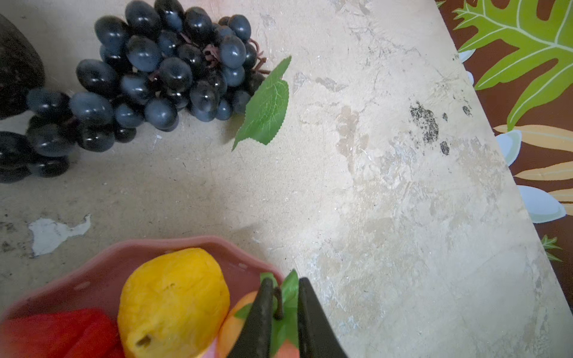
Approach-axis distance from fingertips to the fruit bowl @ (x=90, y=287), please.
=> 0.015 m
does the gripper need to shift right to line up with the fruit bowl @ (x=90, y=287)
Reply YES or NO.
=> NO
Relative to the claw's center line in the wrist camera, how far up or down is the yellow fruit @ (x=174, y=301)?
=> Down: 0.001 m
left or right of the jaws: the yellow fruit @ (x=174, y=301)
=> Left
